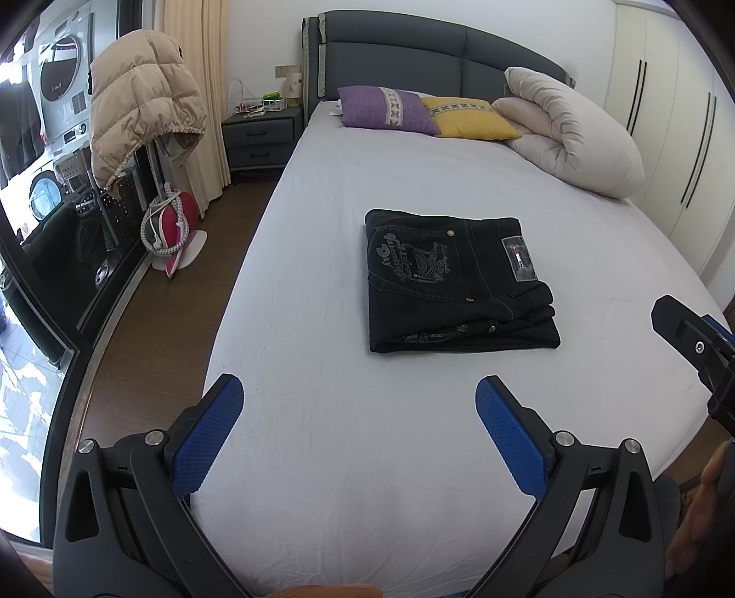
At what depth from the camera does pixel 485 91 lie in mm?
1667

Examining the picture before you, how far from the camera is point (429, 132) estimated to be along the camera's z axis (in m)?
1.052

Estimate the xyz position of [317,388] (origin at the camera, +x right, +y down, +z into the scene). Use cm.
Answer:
(-4.7, 9.6, 30.2)

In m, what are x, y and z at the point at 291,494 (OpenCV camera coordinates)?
(-0.065, 0.184, 0.221)

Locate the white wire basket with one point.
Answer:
[257,105]

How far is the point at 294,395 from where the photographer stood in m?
0.295

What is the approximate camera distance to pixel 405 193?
598mm

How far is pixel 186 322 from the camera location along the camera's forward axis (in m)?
1.125

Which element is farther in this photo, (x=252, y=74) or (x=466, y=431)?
(x=252, y=74)

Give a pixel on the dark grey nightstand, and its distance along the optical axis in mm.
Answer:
[258, 143], 1675 mm

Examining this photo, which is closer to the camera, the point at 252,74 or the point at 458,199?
the point at 458,199

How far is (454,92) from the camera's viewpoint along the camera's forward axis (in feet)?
5.581

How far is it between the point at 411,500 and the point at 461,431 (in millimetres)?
91

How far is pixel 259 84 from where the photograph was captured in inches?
65.80

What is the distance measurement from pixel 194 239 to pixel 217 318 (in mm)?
609

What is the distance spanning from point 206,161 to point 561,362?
1969 mm

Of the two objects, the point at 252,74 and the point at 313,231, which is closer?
the point at 313,231

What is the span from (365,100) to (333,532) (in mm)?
1377

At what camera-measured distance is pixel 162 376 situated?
945mm
